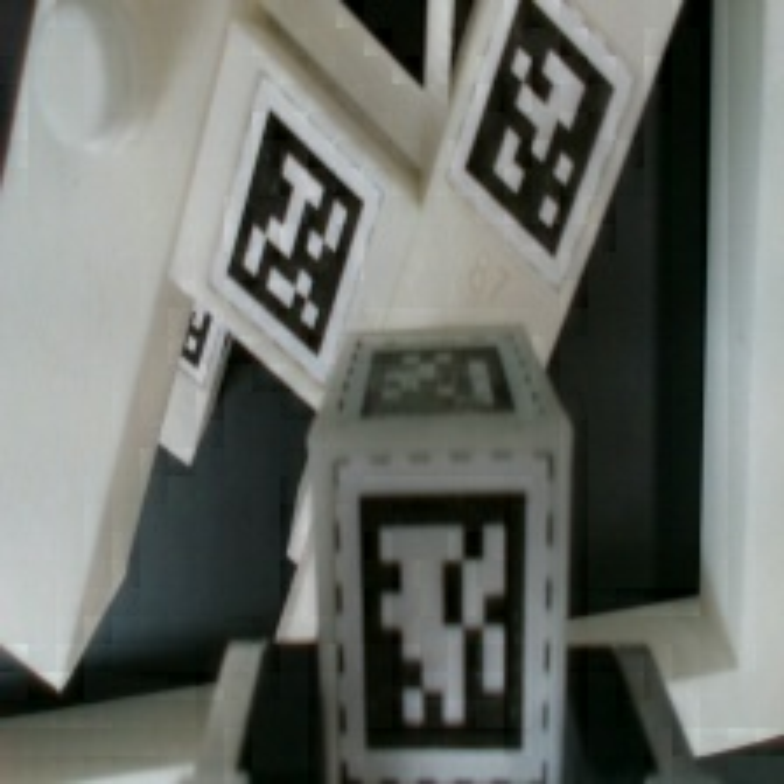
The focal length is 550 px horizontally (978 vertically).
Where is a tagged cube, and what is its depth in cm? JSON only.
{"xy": [439, 460], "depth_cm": 6.6}
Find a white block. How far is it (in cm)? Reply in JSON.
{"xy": [299, 225], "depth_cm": 10.8}
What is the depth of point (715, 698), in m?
0.205
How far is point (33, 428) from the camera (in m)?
0.112
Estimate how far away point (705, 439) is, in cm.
21.6
